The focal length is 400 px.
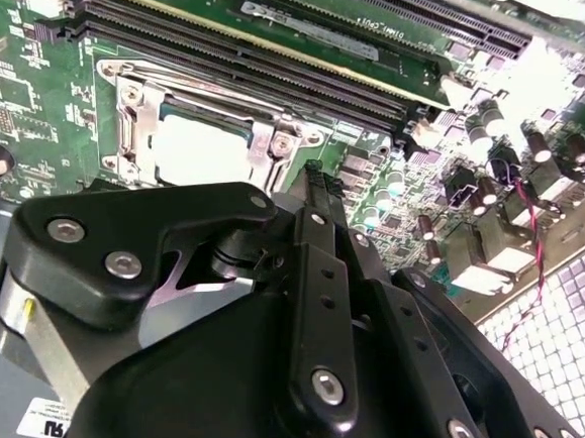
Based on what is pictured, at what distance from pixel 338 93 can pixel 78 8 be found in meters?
0.102

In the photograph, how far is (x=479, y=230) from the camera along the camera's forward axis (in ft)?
0.675

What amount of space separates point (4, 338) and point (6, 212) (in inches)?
8.03

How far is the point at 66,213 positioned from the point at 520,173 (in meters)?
0.185

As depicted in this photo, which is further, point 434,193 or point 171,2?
point 434,193

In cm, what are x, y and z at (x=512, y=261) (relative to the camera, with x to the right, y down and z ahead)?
(10.2, 2.0, 18.7)

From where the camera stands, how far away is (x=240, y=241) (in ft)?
0.349

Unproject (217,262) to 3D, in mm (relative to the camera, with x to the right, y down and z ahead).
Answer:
(-20, 12, 107)

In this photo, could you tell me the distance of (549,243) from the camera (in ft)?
0.599

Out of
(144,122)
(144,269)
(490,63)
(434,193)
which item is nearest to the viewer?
(144,269)

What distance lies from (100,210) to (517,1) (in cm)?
8.9

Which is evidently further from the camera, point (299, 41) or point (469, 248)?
point (469, 248)

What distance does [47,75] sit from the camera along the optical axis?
6.87 inches

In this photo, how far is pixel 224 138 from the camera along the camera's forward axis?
0.180 metres

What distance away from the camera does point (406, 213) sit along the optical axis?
0.696 feet

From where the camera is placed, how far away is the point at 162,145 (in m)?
0.188

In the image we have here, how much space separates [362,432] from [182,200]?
0.062 m

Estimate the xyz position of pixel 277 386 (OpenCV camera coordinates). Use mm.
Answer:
(-2, 27, 65)

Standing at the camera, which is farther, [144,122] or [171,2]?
[144,122]

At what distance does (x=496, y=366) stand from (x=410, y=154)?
0.301 feet

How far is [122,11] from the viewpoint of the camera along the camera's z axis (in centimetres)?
14.6

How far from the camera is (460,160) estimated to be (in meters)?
0.184

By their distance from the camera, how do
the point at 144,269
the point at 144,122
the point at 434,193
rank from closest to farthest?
the point at 144,269 → the point at 144,122 → the point at 434,193
